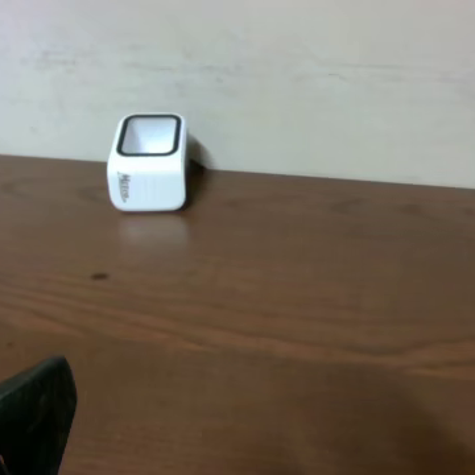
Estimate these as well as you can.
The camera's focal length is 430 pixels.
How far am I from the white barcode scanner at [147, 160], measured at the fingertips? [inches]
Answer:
About 17.0 in.
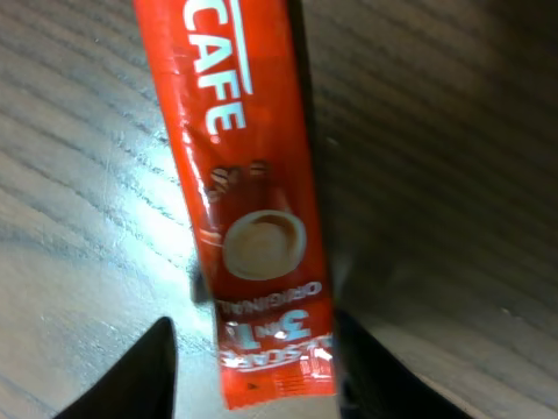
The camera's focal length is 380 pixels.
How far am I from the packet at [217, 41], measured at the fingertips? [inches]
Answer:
About 2.8 in.
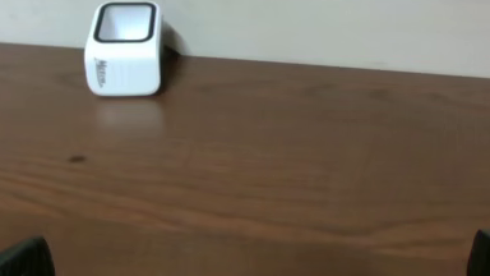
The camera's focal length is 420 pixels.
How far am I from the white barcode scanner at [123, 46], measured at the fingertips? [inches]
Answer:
About 17.0 in.
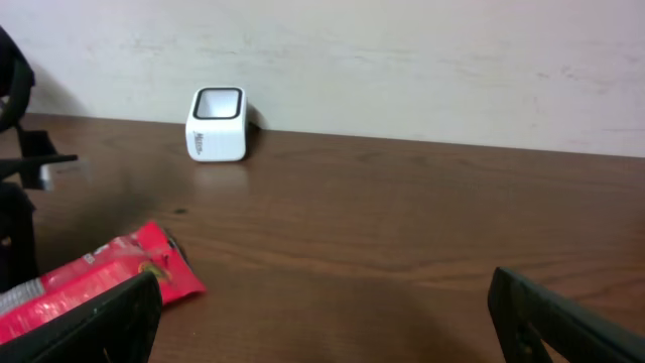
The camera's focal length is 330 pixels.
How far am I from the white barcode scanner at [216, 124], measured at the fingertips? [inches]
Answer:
About 16.9 in.
